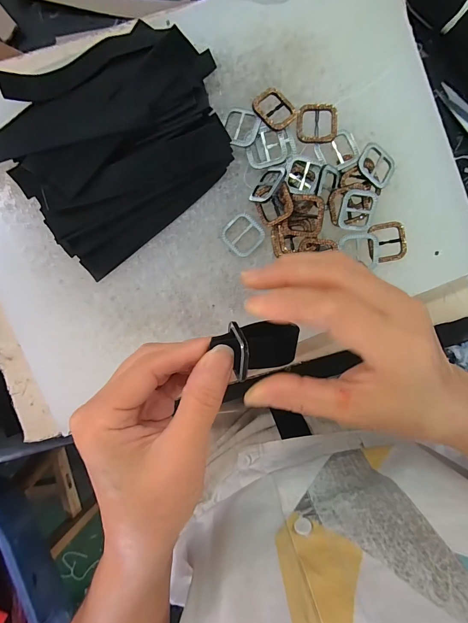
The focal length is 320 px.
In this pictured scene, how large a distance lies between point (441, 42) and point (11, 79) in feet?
1.108

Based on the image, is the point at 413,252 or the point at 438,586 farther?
the point at 413,252

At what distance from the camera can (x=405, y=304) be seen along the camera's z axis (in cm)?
14.8

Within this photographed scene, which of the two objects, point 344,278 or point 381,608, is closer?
point 344,278

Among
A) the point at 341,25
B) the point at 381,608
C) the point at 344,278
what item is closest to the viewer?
the point at 344,278

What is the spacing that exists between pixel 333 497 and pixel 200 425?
16.0 centimetres

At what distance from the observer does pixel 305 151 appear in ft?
0.760

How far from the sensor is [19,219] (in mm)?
236

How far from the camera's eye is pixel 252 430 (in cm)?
36.3

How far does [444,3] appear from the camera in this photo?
24.9 centimetres

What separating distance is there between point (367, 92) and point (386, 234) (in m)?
0.104

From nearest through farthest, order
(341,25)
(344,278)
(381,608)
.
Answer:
(344,278), (381,608), (341,25)

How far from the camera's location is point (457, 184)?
0.774ft

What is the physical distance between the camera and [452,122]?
0.904 ft

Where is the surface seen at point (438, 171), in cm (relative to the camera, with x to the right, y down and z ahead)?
(15.2, -10.4, 23.4)

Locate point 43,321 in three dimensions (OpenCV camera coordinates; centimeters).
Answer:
(-14.5, 0.8, 24.1)

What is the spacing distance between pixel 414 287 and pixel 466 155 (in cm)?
14.8

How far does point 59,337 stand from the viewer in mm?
243

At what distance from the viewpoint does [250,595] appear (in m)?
0.199

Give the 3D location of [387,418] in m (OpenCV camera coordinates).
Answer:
(0.077, 0.054, 0.157)

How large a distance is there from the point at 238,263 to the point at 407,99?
17.2 centimetres

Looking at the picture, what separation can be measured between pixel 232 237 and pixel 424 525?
0.764 ft

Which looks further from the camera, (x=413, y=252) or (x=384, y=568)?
(x=413, y=252)
